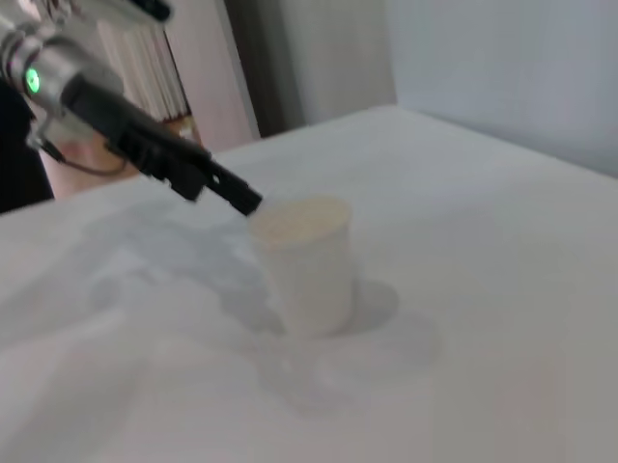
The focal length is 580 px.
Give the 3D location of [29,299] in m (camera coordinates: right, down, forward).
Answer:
(-0.259, 0.060, 0.534)

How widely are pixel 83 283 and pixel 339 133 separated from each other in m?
0.406

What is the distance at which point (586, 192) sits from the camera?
518 millimetres

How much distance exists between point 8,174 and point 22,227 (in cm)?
49.8

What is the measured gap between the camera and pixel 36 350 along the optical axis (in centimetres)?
45.6

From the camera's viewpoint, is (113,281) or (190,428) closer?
(190,428)

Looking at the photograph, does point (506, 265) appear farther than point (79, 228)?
No

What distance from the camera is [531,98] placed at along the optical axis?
0.601 m

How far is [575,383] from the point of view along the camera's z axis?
32.8 cm

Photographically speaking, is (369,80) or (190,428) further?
(369,80)

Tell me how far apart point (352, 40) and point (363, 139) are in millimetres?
519

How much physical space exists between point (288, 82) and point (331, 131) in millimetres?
836

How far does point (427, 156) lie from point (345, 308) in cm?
31.0

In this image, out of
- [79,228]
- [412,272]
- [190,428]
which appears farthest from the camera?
[79,228]

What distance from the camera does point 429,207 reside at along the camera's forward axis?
554 mm

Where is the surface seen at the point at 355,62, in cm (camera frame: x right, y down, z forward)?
(8.4, -35.8, 122.7)

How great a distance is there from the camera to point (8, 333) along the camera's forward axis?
48.6cm

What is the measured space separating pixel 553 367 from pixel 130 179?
62.8 cm

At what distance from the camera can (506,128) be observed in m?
0.654

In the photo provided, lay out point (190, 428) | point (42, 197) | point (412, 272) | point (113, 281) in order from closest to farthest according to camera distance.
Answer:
point (190, 428)
point (412, 272)
point (113, 281)
point (42, 197)

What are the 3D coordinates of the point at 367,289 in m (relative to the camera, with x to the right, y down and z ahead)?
(0.040, 0.044, 0.451)

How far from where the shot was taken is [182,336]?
1.445ft

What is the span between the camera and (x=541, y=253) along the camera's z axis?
0.450 meters
